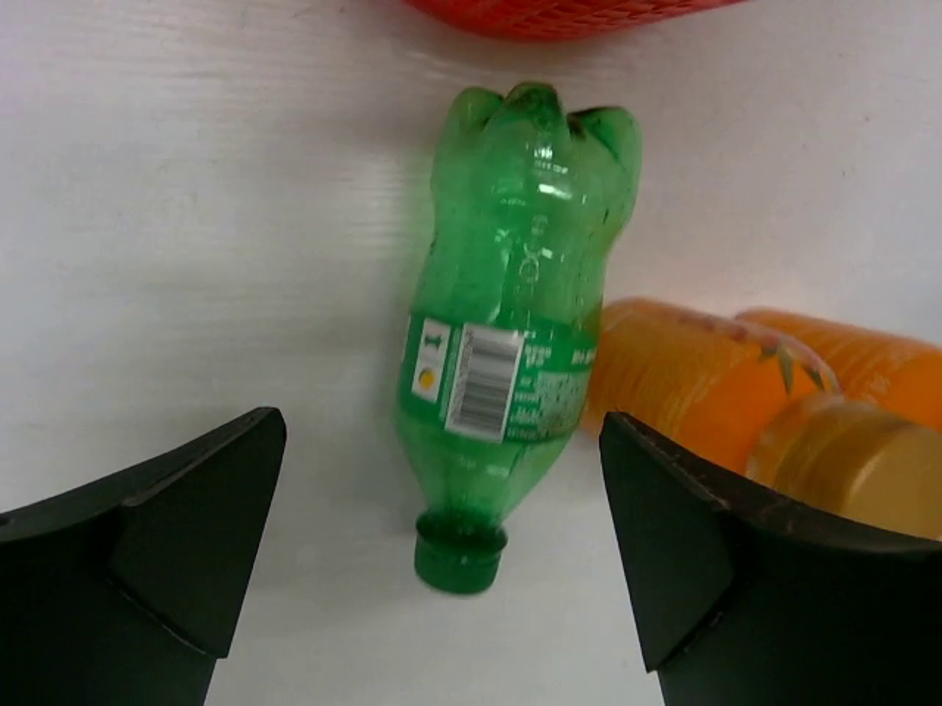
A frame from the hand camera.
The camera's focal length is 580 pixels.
To be in line with the orange bottle at (704, 378), the fingertips should slide 75 mm right.
Horizontally, the green bottle at (535, 183) is offset from the gripper to the right.
